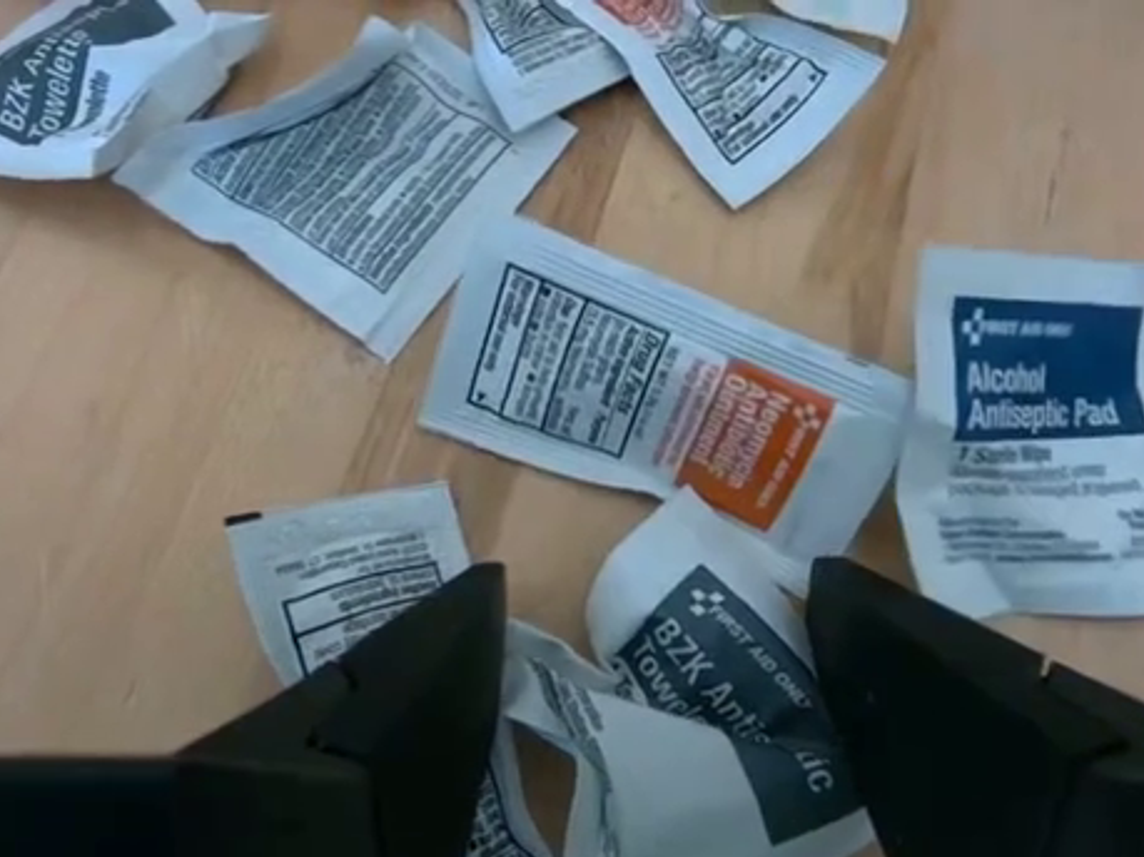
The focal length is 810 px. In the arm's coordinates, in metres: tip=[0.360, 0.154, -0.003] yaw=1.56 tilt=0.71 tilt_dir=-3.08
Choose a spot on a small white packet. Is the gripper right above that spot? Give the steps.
Small white packet: pixel (542, 58)
Going straight down, the gripper lands at: (655, 587)
Error right in the image ≈ -0.017 m
Error up in the image ≈ 0.088 m
Image right, in the arm's axes = (cos(yaw), sin(yaw)) = (cos(1.56), sin(1.56)) = (0.011, 1.000)
Image up, in the arm's axes = (-sin(yaw), cos(yaw)) = (-1.000, 0.011)
Move = error right × image right + error up × image up = -0.017 × (0.011, 1.000) + 0.088 × (-1.000, 0.011) = (-0.088, -0.016) m
Target = tip + move = (0.360, 0.154) + (-0.088, -0.016) = (0.272, 0.138) m
Distance to move = √((-0.088)² + (-0.016)²) = 0.089 m
Lined up (within 0.02 m)? 0.089 ≥ 0.02, so no
